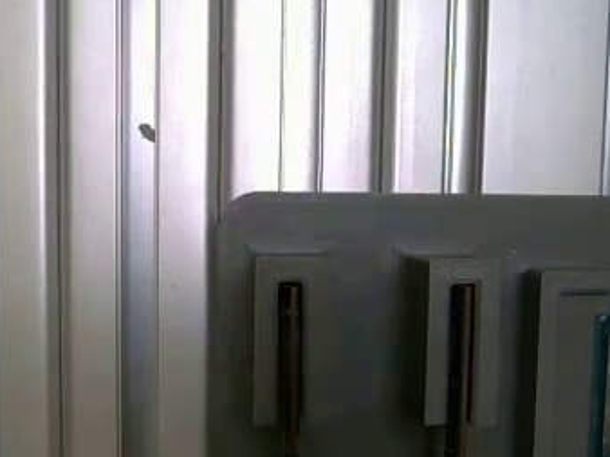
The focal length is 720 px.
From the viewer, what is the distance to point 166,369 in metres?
0.175

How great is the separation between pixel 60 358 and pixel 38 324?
0.010 metres

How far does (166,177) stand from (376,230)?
53 mm

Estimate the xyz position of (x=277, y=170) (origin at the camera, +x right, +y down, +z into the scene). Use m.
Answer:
(-0.007, -0.014, 0.177)

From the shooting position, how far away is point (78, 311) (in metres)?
0.174

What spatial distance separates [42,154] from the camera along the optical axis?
0.569ft

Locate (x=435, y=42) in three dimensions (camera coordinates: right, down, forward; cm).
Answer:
(3.1, -4.5, 18.0)

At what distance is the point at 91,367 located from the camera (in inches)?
6.85

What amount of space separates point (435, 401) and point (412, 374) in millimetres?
12

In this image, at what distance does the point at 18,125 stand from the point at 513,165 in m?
0.122

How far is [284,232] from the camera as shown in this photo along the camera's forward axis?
0.553 ft

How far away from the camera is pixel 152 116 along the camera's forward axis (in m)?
0.176

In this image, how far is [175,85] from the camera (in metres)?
0.176

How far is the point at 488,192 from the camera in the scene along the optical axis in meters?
0.180

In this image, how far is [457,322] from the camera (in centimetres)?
15.5

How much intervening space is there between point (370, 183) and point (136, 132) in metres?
0.059

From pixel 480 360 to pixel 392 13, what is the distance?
3.37 inches

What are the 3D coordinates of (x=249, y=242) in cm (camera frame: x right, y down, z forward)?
(-1.3, 0.4, 16.9)
